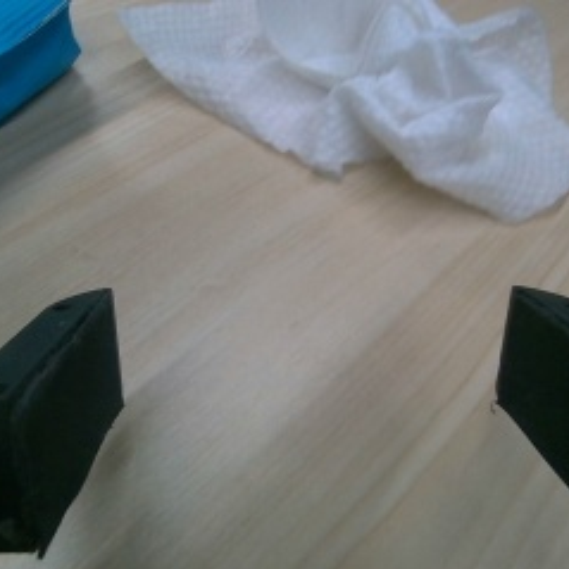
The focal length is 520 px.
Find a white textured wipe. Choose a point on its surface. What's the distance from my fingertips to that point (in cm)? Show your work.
Where the fingertips would meet: pixel (303, 320), depth ≈ 11.4 cm
White textured wipe: pixel (355, 96), depth ≈ 14.8 cm
Ahead = object depth - fingertip depth = 14.8 - 11.4 = 3.4 cm
Right of the fingertips ≈ 1.8 cm
Down from the fingertips ≈ -6.2 cm
Total distance = sqrt(ahead^2 + right^2 + down^2) = sqrt(3.4^2 + 1.8^2 + (-6.2)^2) = 7.3 cm
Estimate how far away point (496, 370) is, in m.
0.13
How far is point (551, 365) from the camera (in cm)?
8.2
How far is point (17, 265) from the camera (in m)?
0.13
